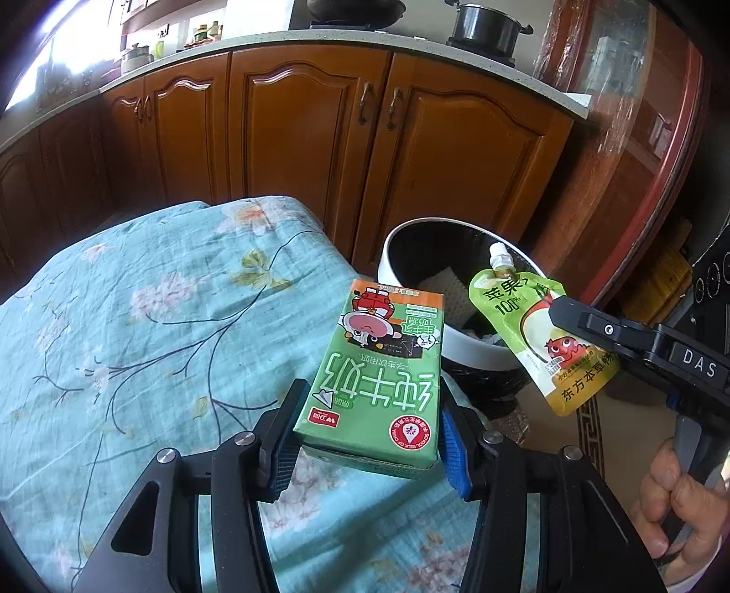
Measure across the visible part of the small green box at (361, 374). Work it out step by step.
Physical span ≈ 4.5 cm
Endpoints: (320, 367), (438, 388)
Span in pixels = √((438 - 320)² + (388 - 367)²) = 120 px
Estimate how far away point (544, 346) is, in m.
0.118
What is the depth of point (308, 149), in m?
0.619
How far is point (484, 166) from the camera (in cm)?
54.1
